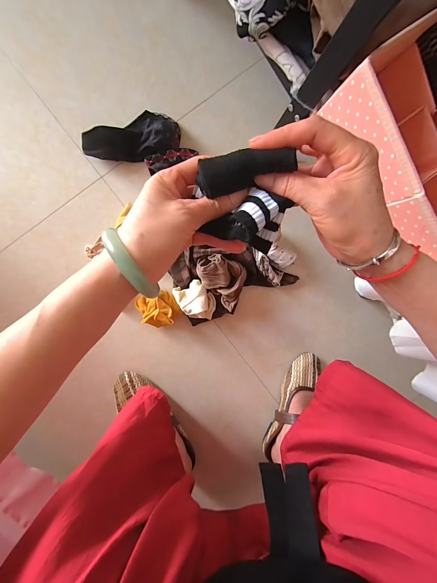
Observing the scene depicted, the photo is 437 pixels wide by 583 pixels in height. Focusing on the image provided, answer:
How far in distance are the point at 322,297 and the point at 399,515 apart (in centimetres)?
38.1

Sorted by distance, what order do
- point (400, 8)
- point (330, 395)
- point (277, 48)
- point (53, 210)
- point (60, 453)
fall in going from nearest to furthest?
point (400, 8), point (277, 48), point (330, 395), point (53, 210), point (60, 453)

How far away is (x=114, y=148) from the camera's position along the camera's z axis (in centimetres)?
44.3

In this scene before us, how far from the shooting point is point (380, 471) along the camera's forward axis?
0.272 metres

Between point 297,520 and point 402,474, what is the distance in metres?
0.127

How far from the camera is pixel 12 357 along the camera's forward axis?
0.177 metres

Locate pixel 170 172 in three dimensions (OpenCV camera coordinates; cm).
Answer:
(-4.0, -9.8, 21.0)

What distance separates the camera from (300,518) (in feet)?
0.950

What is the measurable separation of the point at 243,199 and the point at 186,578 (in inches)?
11.83

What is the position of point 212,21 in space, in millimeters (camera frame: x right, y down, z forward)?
(-12, -492, 461)

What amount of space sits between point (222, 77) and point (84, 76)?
0.244 m

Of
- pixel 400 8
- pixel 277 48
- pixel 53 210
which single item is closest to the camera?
pixel 400 8

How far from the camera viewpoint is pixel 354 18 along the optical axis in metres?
0.231

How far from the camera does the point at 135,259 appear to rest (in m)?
0.187

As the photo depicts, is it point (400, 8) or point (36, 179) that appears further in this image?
point (36, 179)

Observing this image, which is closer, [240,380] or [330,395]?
[330,395]

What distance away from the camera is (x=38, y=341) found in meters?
0.180

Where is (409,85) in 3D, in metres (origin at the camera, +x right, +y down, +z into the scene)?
(0.221, -0.238, 0.292)

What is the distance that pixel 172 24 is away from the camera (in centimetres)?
45.6

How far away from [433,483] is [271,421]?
0.351m

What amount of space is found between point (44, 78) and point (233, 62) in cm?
33.5

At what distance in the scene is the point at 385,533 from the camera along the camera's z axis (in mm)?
218
